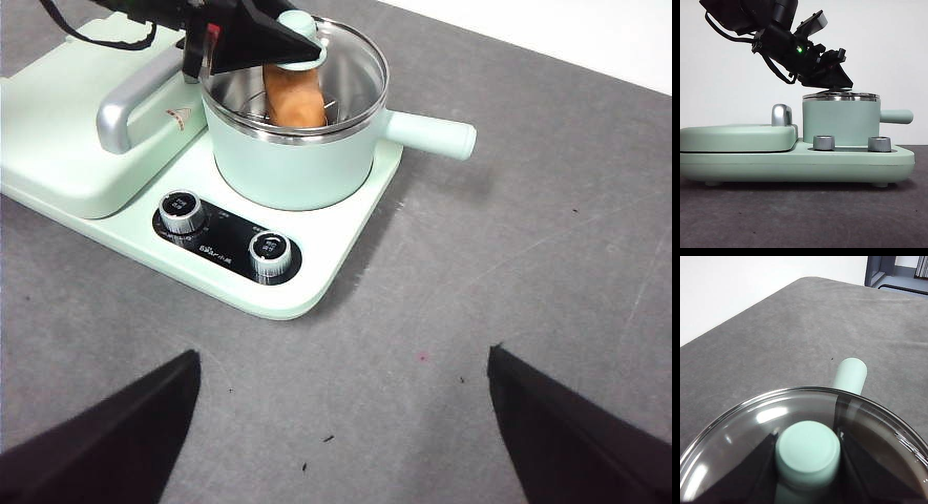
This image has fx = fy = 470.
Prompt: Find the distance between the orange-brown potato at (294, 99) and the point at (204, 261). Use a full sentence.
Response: The estimated distance from the point at (204, 261) to the orange-brown potato at (294, 99) is 15.2 cm.

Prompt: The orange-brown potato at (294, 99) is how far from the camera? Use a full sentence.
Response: In this image, the depth of the orange-brown potato at (294, 99) is roughly 39.2 cm.

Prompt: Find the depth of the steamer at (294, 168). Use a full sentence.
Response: The scene depth at the steamer at (294, 168) is 37.9 cm.

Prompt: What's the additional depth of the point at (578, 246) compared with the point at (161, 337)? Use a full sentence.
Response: From the viewpoint, the point at (578, 246) is farther than the point at (161, 337) by approximately 9.8 cm.

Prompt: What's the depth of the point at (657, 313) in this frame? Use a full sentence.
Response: From where the picture was taken, the point at (657, 313) is about 46.5 cm away.

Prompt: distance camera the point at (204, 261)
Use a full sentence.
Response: The estimated depth of the point at (204, 261) from the camera is 38.6 cm.

